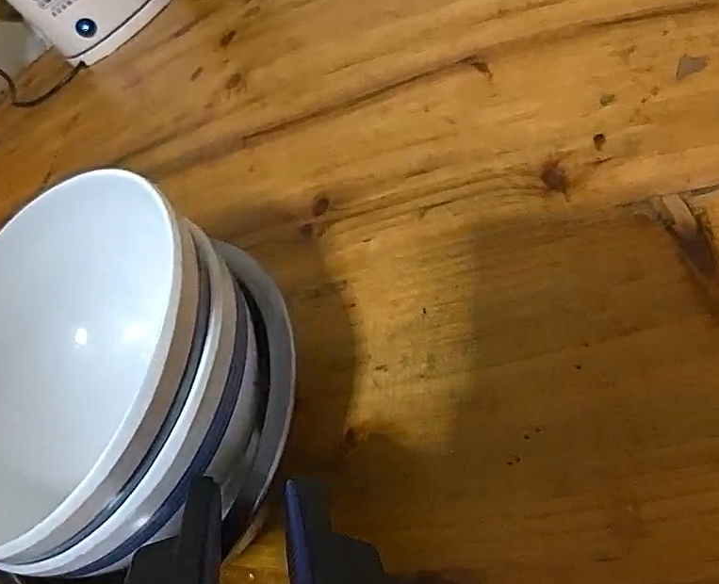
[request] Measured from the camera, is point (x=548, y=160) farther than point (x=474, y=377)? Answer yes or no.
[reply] yes
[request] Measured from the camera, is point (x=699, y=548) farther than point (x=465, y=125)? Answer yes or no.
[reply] no
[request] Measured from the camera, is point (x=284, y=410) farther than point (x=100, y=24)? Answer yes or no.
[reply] no
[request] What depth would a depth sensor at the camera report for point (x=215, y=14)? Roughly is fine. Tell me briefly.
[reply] The estimated depth of point (x=215, y=14) from the camera is 40 centimeters.
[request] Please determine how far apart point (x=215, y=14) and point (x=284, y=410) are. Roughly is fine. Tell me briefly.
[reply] distance from point (x=215, y=14) to point (x=284, y=410) is roughly 37 centimeters
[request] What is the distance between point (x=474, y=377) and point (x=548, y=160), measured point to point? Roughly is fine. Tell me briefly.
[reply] A string stretched from point (x=474, y=377) to point (x=548, y=160) would measure 8 centimeters.
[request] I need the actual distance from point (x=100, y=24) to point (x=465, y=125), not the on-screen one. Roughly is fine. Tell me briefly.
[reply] Straight-line distance, point (x=100, y=24) to point (x=465, y=125): 41 centimeters.
